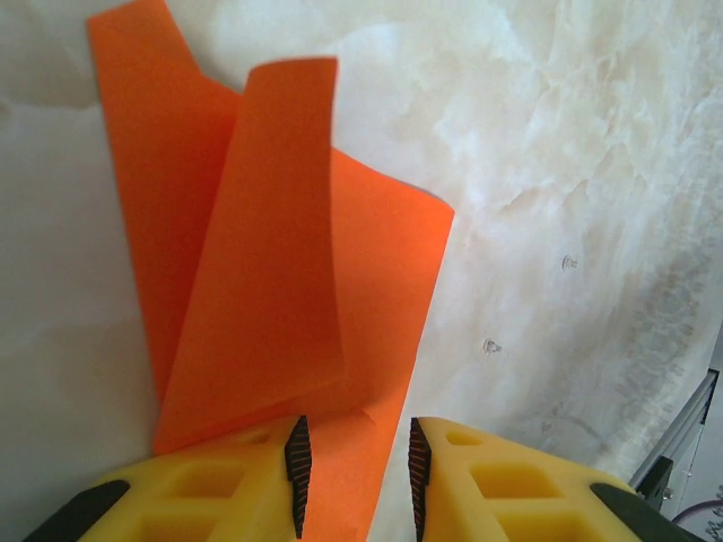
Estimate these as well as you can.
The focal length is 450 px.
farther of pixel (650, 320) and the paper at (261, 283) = Pixel (650, 320)
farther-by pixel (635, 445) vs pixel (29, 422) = 27.1 cm
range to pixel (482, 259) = 12.7 cm
